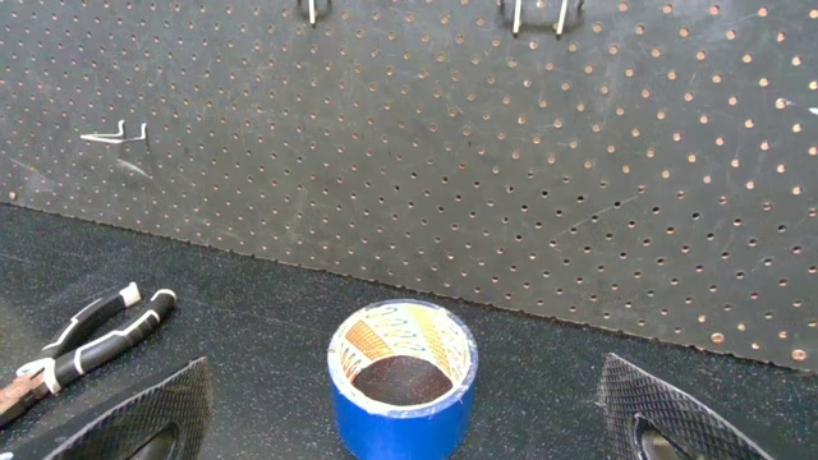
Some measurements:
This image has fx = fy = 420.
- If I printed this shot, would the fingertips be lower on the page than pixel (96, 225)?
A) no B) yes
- B) yes
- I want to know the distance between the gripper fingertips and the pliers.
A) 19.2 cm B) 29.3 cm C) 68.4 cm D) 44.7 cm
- B) 29.3 cm
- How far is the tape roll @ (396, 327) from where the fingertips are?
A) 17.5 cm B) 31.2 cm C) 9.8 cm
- A) 17.5 cm
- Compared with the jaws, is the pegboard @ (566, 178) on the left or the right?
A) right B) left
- A) right
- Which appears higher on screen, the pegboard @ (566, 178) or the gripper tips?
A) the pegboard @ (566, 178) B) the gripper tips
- A) the pegboard @ (566, 178)
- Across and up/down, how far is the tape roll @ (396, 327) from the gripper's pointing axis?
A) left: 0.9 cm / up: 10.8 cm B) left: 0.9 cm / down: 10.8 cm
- B) left: 0.9 cm / down: 10.8 cm
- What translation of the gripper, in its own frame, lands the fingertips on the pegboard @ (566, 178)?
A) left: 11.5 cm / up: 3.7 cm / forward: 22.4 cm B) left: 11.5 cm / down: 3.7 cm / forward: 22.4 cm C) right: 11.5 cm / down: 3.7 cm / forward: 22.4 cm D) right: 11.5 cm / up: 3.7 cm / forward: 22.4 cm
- C) right: 11.5 cm / down: 3.7 cm / forward: 22.4 cm
